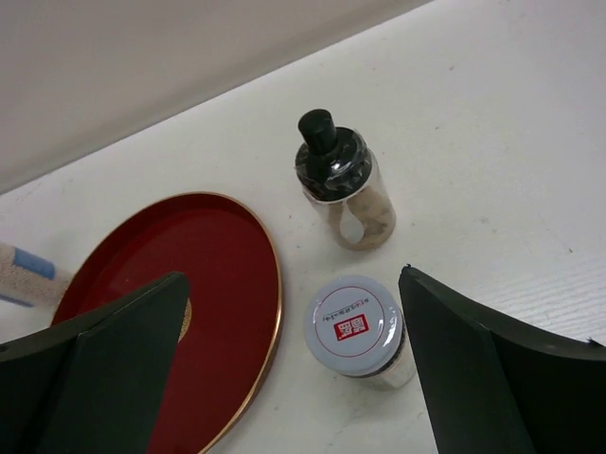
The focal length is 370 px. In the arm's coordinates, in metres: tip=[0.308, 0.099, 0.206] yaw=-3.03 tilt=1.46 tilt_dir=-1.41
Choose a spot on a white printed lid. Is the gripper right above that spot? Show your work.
White printed lid: pixel (354, 323)
Where the gripper would land: (357, 340)
Error right in the picture ≈ -0.001 m
Error up in the picture ≈ 0.010 m
Picture right, in the arm's axes = (cos(yaw), sin(yaw)) = (cos(-3.03), sin(-3.03)) = (-0.994, -0.111)
Picture up, in the arm's axes = (-sin(yaw), cos(yaw)) = (0.111, -0.994)
Move = error right × picture right + error up × picture up = -0.001 × (-0.994, -0.111) + 0.010 × (0.111, -0.994) = (0.002, -0.010) m
New position = tip + move = (0.308, 0.099) + (0.002, -0.010) = (0.310, 0.089) m
Length of the move = √(0.002² + (-0.010)²) = 0.010 m
Lined up (within 0.02 m)? 0.010 < 0.02, so yes
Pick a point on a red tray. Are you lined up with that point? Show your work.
Red tray: pixel (206, 236)
Where the gripper would land: (357, 340)
Error right in the picture ≈ -0.192 m
Error up in the picture ≈ 0.167 m
Picture right, in the arm's axes = (cos(yaw), sin(yaw)) = (cos(-3.03), sin(-3.03)) = (-0.994, -0.111)
Picture up, in the arm's axes = (-sin(yaw), cos(yaw)) = (0.111, -0.994)
Move = error right × picture right + error up × picture up = -0.192 × (-0.994, -0.111) + 0.167 × (0.111, -0.994) = (0.209, -0.145) m
New position = tip + move = (0.308, 0.099) + (0.209, -0.145) = (0.517, -0.046) m
Length of the move = √(0.209² + (-0.145)²) = 0.254 m
Lined up (within 0.02 m)? 0.254 ≥ 0.02, so no
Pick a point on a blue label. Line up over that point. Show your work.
Blue label: pixel (26, 260)
Where the gripper would land: (357, 340)
Error right in the picture ≈ -0.384 m
Error up in the picture ≈ 0.141 m
Picture right, in the arm's axes = (cos(yaw), sin(yaw)) = (cos(-3.03), sin(-3.03)) = (-0.994, -0.111)
Picture up, in the arm's axes = (-sin(yaw), cos(yaw)) = (0.111, -0.994)
Move = error right × picture right + error up × picture up = -0.384 × (-0.994, -0.111) + 0.141 × (0.111, -0.994) = (0.397, -0.098) m
New position = tip + move = (0.308, 0.099) + (0.397, -0.098) = (0.705, 0.001) m
Length of the move = √(0.397² + (-0.098)²) = 0.409 m
Already lined up (within 0.02 m)? 0.409 ≥ 0.02, so no
